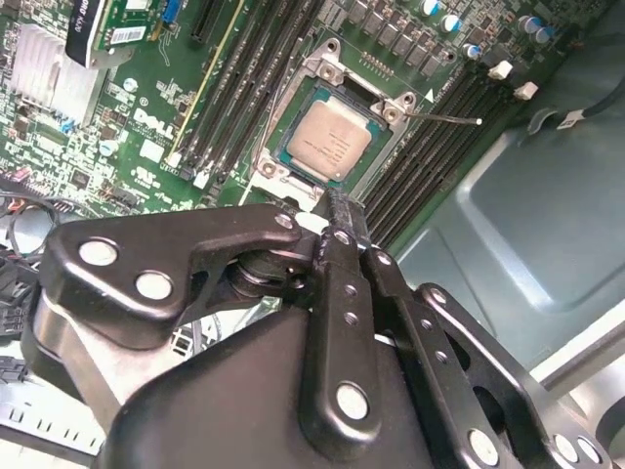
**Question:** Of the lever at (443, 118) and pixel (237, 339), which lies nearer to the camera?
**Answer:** pixel (237, 339)

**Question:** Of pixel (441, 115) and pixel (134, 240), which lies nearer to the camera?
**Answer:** pixel (134, 240)

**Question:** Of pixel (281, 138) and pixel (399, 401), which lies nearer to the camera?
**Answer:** pixel (399, 401)

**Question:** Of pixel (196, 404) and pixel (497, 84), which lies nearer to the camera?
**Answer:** pixel (196, 404)

